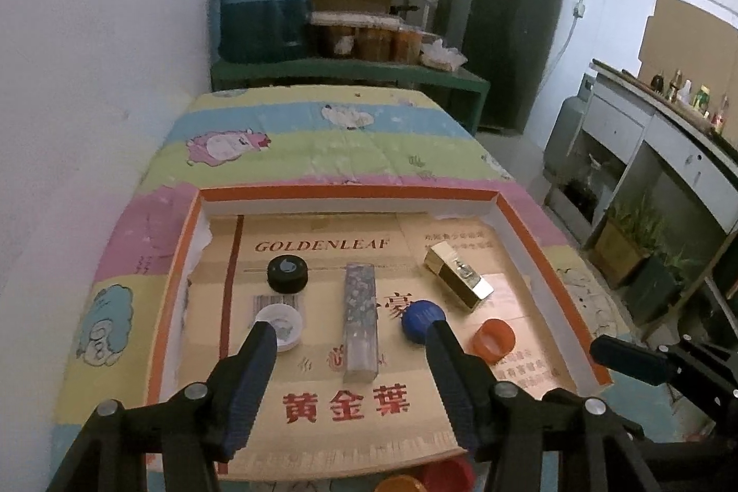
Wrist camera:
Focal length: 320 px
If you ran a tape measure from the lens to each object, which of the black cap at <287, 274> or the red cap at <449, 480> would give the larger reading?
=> The black cap.
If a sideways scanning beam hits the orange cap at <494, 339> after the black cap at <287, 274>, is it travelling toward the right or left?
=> Right.
